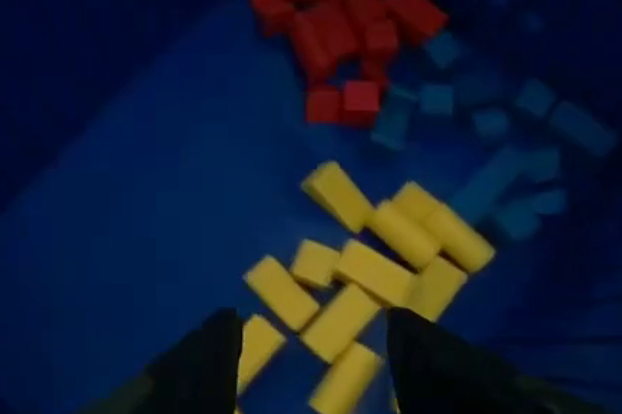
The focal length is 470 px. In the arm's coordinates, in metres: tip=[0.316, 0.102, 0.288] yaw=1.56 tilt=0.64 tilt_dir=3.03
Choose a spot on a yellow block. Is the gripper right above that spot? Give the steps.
Yellow block: pixel (288, 300)
Going straight down, the gripper lands at: (262, 366)
Error right in the image ≈ 0.021 m
Error up in the image ≈ 0.053 m
Image right, in the arm's axes = (cos(yaw), sin(yaw)) = (cos(1.56), sin(1.56)) = (0.011, 1.000)
Image up, in the arm's axes = (-sin(yaw), cos(yaw)) = (-1.000, 0.011)
Move = error right * image right + error up * image up = 0.021 * (0.011, 1.000) + 0.053 * (-1.000, 0.011) = (-0.053, 0.022) m
New position = tip + move = (0.316, 0.102) + (-0.053, 0.022) = (0.263, 0.124) m
Length of the move = sqrt((-0.053)^2 + 0.022^2) = 0.057 m
Lined up (within 0.02 m)? 0.057 >= 0.02, so no
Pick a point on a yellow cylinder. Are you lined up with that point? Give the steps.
Yellow cylinder: pixel (412, 242)
Going straight down, the gripper lands at: (262, 366)
Error right in the image ≈ 0.123 m
Error up in the image ≈ 0.100 m
Image right, in the arm's axes = (cos(yaw), sin(yaw)) = (cos(1.56), sin(1.56)) = (0.011, 1.000)
Image up, in the arm's axes = (-sin(yaw), cos(yaw)) = (-1.000, 0.011)
Move = error right * image right + error up * image up = 0.123 * (0.011, 1.000) + 0.100 * (-1.000, 0.011) = (-0.099, 0.124) m
New position = tip + move = (0.316, 0.102) + (-0.099, 0.124) = (0.217, 0.226) m
Length of the move = sqrt((-0.099)^2 + 0.124^2) = 0.159 m
Lined up (within 0.02 m)? 0.159 >= 0.02, so no
